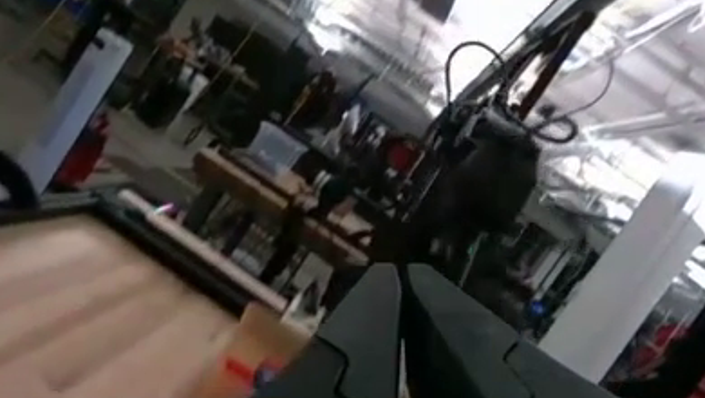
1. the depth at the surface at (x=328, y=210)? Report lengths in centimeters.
202 centimeters
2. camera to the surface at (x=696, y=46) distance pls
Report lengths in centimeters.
384 centimeters
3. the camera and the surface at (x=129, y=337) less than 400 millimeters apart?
no
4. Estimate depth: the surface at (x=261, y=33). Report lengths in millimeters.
4911 millimeters
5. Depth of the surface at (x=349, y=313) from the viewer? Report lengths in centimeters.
8 centimeters
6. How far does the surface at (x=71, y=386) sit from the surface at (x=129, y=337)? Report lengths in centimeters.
12 centimeters
